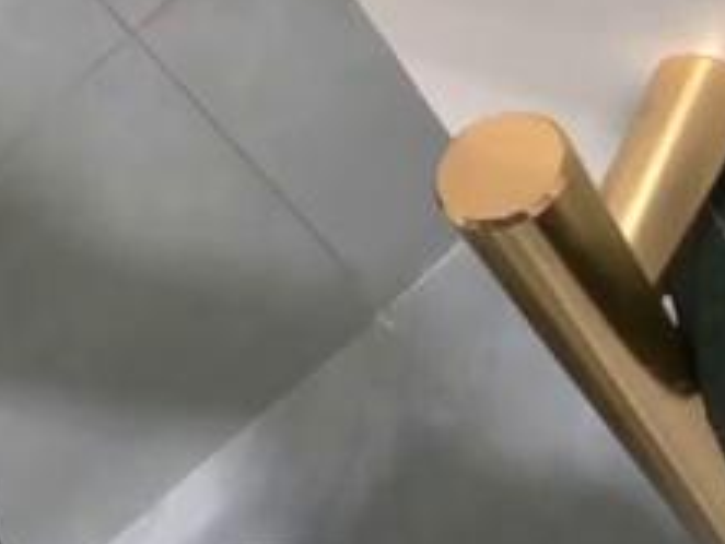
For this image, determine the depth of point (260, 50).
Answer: Maybe 67.6cm.
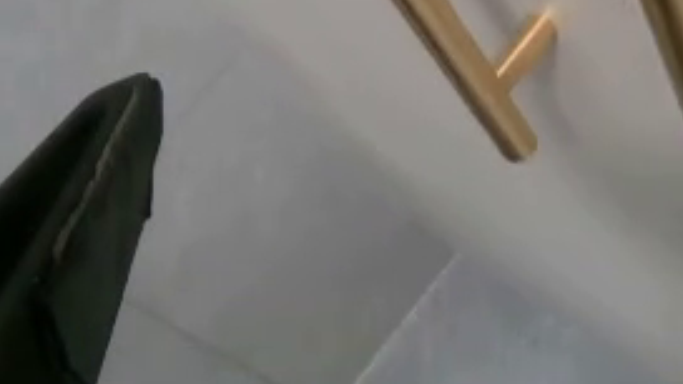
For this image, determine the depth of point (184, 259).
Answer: Maybe 65.3cm.
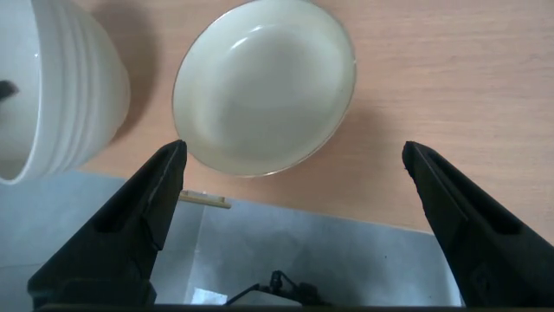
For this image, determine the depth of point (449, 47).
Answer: Maybe 22.3cm.
